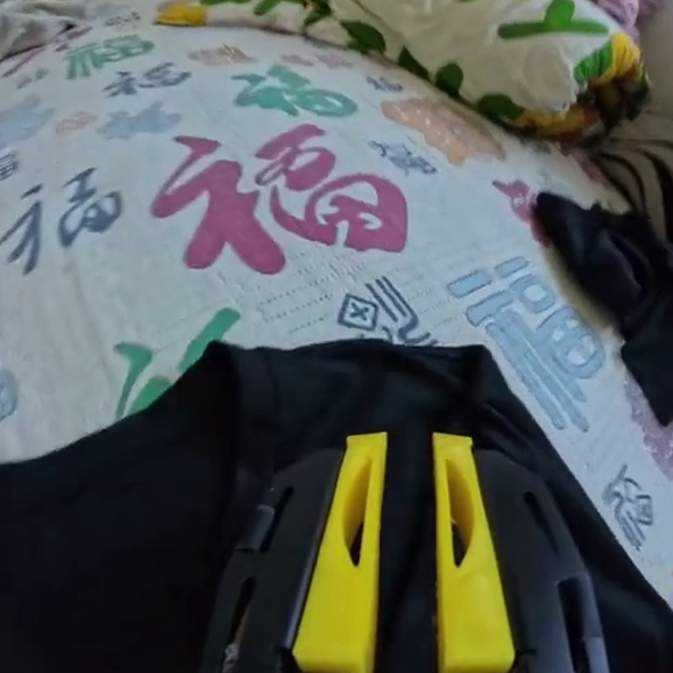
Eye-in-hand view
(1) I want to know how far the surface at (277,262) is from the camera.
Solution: The range from the camera to the surface at (277,262) is 33 cm.
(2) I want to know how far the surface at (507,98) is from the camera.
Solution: The range from the camera to the surface at (507,98) is 63 cm.
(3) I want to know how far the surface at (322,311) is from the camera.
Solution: The range from the camera to the surface at (322,311) is 31 cm.
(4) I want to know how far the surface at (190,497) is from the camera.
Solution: The range from the camera to the surface at (190,497) is 21 cm.
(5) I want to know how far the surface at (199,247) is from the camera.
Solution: The range from the camera to the surface at (199,247) is 33 cm.
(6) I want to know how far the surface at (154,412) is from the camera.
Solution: The range from the camera to the surface at (154,412) is 24 cm.
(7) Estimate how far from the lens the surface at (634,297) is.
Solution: The distance from the camera to the surface at (634,297) is 39 cm.
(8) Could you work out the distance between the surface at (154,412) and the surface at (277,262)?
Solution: The distance from the surface at (154,412) to the surface at (277,262) is 16 cm.
